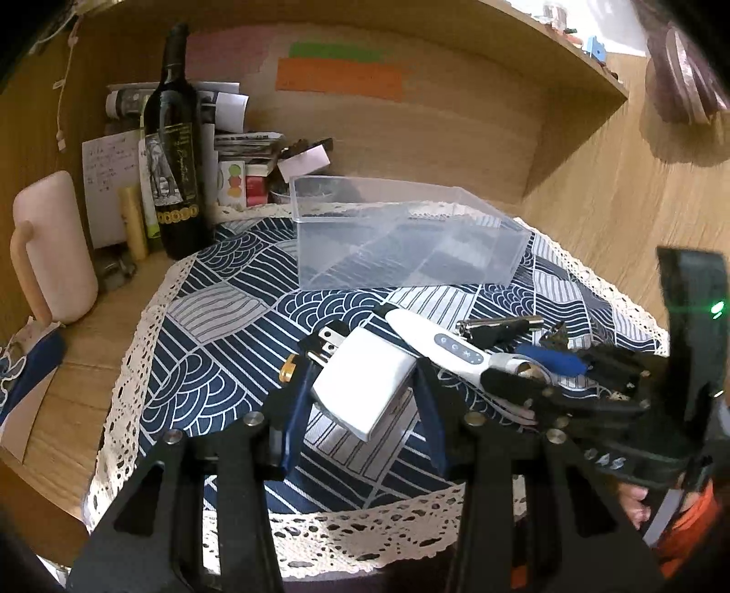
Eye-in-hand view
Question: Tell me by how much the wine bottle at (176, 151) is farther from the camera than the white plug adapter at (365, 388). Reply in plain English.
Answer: Taking the white plug adapter at (365, 388) as the reference, the wine bottle at (176, 151) is farther away by 11.7 centimetres.

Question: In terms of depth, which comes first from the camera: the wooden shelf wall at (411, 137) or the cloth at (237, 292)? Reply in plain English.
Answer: Of the two, the wooden shelf wall at (411, 137) and the cloth at (237, 292), the one nearest the camera is the cloth.

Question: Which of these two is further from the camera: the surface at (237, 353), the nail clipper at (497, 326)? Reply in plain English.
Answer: Comparing the nail clipper at (497, 326) and the surface at (237, 353), the more distant object is the nail clipper at (497, 326).

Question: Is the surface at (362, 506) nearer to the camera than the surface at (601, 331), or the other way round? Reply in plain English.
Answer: Of the surface at (601, 331) and the surface at (362, 506), the shallower in depth is the surface at (362, 506).

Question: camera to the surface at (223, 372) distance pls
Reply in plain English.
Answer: The z-distance from the camera to the surface at (223, 372) is 16.1 centimetres.

